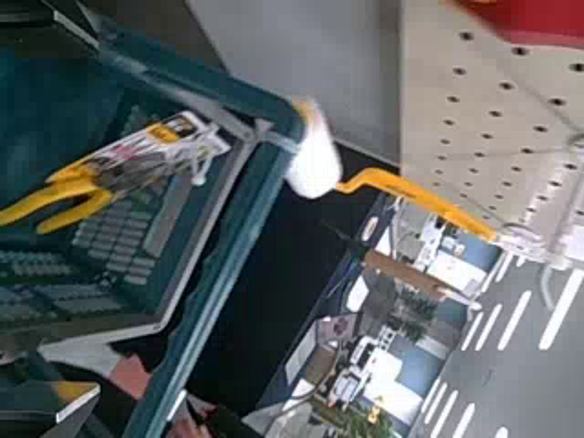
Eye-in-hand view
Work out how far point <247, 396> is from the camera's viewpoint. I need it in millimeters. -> It's 1471 millimeters away.
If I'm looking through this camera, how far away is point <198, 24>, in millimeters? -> That's 437 millimeters.
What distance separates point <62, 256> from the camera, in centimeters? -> That's 40.0 centimeters.
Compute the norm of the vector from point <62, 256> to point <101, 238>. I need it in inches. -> roughly 1.8 inches
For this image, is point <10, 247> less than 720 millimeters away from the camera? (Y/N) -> Y
